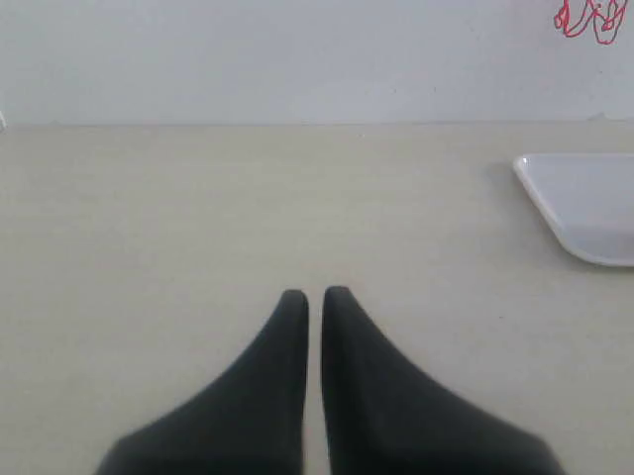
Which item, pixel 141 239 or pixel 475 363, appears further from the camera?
pixel 141 239

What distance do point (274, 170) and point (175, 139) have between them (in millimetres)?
168

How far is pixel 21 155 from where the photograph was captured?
2.054 feet

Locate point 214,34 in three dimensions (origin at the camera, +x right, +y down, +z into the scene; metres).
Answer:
(-0.128, -0.231, 0.624)

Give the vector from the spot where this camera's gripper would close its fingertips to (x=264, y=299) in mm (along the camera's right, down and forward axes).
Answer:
(-42, 36, 273)

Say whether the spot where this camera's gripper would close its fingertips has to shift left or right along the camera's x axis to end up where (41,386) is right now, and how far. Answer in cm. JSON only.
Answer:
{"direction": "left", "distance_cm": 18.7}

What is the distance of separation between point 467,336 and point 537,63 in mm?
439

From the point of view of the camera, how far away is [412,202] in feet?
1.67

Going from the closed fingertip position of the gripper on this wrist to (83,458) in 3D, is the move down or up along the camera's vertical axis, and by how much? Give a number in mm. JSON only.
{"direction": "down", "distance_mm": 111}

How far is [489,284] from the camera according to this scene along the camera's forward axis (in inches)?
15.77

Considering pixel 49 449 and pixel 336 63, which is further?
pixel 336 63

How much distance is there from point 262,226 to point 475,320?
0.21 metres

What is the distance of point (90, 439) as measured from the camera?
0.30 m

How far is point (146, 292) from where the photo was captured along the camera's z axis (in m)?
0.40

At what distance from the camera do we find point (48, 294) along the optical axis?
405 millimetres

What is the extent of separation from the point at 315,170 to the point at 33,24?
1.341 ft

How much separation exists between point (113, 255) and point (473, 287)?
31.6 centimetres

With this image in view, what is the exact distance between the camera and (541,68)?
64.2cm

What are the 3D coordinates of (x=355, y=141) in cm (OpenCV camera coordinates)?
(5.3, -9.9, 64.4)

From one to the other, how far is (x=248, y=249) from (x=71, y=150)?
0.34 m

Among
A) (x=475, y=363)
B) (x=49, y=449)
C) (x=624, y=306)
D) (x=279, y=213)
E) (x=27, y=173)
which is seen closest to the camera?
(x=49, y=449)

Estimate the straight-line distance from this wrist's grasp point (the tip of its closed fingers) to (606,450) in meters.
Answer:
0.26

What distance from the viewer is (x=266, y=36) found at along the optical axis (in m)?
0.62

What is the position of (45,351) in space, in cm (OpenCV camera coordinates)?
(-19.6, 9.9, 35.8)

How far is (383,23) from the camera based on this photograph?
0.61m

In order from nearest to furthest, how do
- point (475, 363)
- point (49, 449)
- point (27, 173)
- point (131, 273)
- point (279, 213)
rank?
point (49, 449) → point (475, 363) → point (131, 273) → point (279, 213) → point (27, 173)

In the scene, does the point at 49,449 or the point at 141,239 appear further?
the point at 141,239
